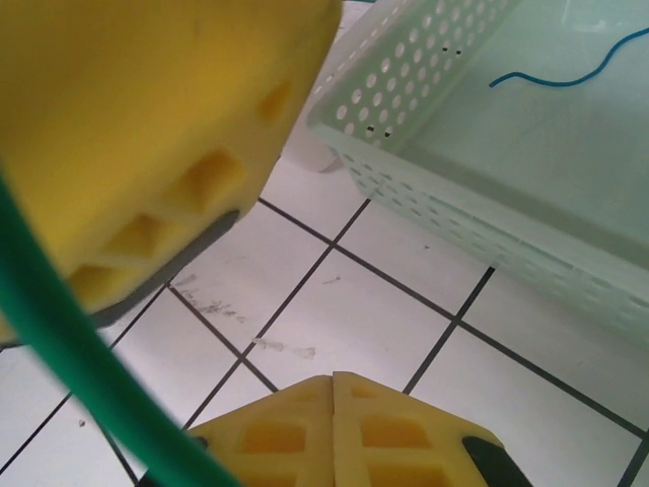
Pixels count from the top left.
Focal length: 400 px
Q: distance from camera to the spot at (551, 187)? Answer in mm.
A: approximately 251 mm
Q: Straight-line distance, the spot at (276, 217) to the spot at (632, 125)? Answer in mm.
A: approximately 249 mm
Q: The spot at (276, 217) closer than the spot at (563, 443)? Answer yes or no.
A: no
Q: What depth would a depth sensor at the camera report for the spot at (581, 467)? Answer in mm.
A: approximately 185 mm
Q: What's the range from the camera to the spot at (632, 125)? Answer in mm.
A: approximately 253 mm
